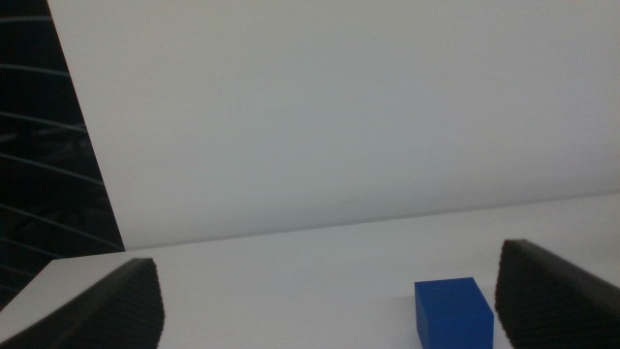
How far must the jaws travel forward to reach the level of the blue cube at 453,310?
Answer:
About 17.0 cm.
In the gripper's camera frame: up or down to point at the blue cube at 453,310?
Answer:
Down.
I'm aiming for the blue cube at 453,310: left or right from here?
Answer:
Right.
